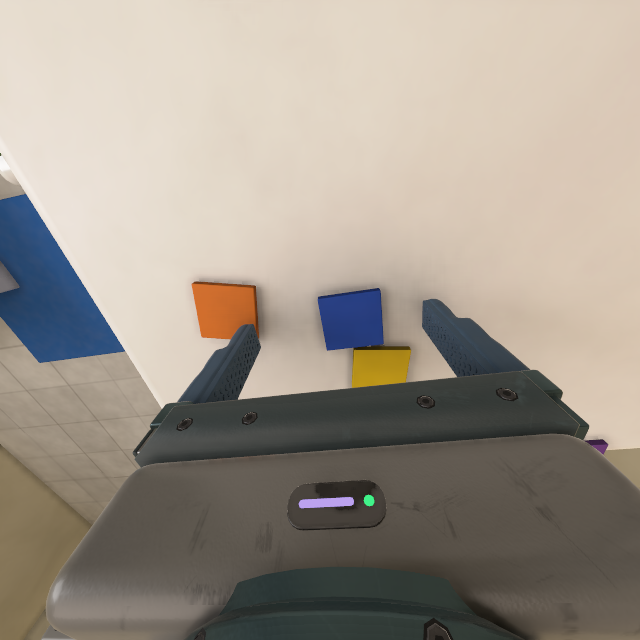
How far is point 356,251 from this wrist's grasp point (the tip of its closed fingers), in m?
0.050

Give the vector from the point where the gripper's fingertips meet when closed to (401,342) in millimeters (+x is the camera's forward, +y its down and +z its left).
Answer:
(26, 14, -52)

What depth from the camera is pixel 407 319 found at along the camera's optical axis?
180mm

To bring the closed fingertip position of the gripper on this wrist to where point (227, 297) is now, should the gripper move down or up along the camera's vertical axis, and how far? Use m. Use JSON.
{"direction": "up", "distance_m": 0.019}

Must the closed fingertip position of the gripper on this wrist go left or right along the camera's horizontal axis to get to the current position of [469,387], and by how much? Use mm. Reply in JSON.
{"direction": "right", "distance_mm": 31}

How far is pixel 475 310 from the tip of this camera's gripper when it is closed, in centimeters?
10.2

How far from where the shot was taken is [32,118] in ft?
0.441

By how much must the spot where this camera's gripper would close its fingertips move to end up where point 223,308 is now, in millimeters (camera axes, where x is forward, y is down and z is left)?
(12, -12, 81)

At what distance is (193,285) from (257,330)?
5.4 centimetres

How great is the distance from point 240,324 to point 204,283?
0.038 metres

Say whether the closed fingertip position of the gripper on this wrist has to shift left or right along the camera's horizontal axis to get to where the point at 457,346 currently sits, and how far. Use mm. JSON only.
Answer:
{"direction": "right", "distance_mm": 52}

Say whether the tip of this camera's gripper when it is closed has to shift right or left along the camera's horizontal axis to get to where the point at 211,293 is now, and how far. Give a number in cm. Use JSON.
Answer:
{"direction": "left", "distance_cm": 8.8}

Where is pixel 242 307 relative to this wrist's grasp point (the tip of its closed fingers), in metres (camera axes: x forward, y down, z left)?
(0.011, -0.013, 0.067)

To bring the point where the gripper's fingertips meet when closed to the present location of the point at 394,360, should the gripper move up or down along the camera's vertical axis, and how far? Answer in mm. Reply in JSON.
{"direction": "down", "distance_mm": 28}

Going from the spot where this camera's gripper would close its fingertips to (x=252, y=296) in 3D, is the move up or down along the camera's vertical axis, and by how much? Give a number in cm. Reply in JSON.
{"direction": "up", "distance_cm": 2.0}

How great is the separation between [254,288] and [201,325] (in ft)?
0.173

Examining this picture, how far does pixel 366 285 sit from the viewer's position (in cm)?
17.0

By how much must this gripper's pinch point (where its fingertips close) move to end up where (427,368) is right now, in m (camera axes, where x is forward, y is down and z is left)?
(0.036, 0.036, -0.077)

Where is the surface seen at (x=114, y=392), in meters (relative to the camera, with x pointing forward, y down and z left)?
(1.469, 0.439, 1.245)

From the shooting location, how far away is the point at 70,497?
203.7 centimetres
